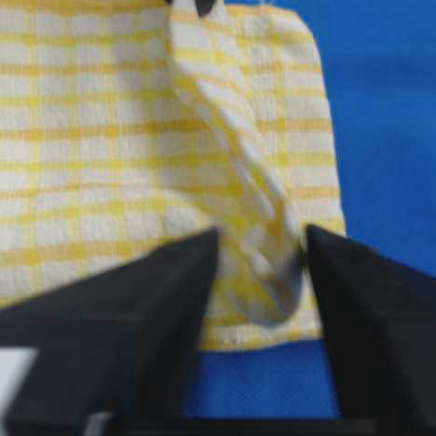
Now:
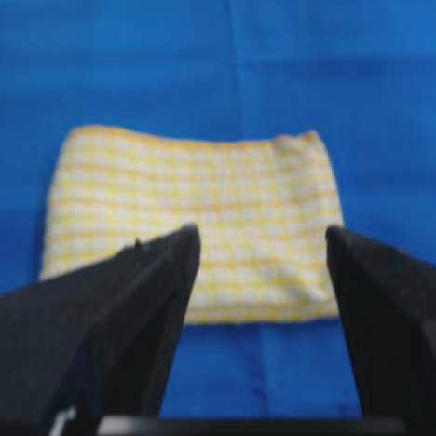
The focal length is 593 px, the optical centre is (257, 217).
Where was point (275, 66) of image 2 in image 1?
out of view
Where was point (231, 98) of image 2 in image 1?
out of view
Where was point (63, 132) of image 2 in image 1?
out of view
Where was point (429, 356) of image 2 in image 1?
on the gripper
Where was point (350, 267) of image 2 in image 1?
on the gripper
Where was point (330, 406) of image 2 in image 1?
out of view
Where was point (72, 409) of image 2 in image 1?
on the gripper
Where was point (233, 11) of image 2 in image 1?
out of view
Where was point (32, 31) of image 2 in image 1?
out of view
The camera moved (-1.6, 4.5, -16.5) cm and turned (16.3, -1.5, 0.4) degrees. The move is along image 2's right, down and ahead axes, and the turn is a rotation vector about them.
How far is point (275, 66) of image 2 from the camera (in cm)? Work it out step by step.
In image 1: out of view, so can't triangulate
Depth by eye ≈ 48.0 cm
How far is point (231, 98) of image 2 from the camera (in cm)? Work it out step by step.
In image 1: out of view, so can't triangulate
Depth by eye ≈ 45.7 cm
